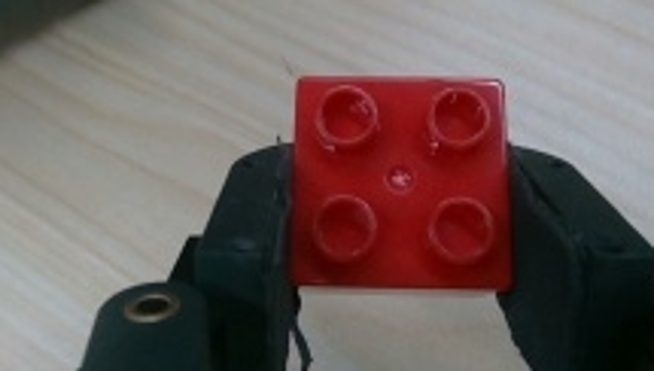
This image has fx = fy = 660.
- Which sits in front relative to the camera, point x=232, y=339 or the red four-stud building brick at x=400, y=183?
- point x=232, y=339
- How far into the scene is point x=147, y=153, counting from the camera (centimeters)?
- approx. 19.4 cm
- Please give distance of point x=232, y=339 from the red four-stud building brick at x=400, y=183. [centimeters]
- approx. 3.5 cm
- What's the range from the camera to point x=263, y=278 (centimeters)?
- approx. 7.5 cm
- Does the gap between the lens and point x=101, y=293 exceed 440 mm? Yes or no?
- no
